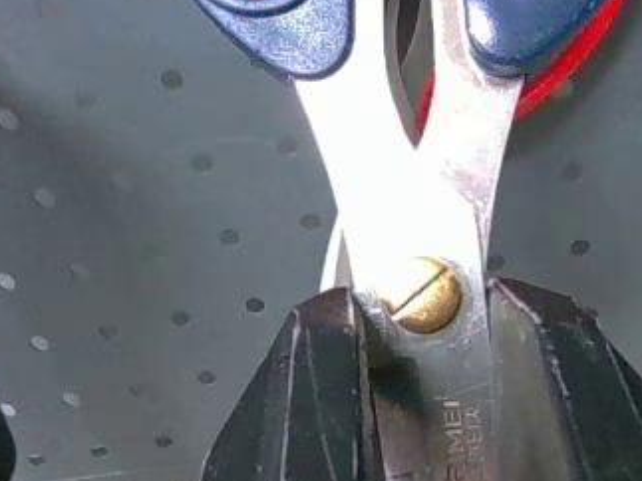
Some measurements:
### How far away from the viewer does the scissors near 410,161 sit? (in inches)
3.8 inches

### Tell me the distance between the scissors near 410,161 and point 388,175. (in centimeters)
0.3 centimeters

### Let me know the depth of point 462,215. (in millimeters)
96 millimeters

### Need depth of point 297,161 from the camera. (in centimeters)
20.8 centimeters

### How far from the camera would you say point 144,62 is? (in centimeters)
19.8 centimeters

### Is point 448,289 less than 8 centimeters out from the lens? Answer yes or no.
no

